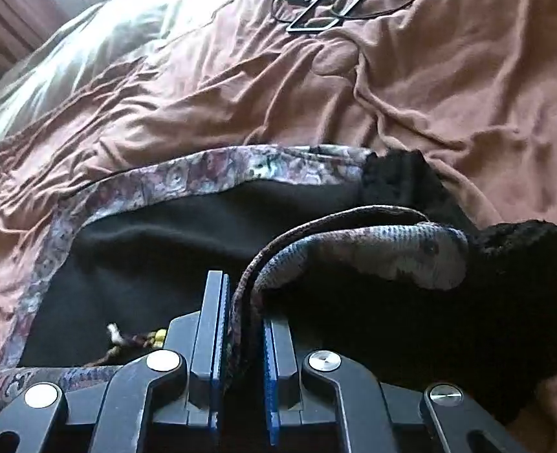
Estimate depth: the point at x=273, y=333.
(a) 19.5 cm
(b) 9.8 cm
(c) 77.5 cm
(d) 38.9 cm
b
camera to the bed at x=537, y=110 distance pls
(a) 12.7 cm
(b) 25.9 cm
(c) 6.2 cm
b
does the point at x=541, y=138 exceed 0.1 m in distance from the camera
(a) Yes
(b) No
a
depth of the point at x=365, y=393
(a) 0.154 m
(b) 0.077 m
b
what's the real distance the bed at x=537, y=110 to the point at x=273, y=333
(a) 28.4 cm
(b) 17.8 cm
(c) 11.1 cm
a
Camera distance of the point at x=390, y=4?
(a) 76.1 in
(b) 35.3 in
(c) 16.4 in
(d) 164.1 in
c
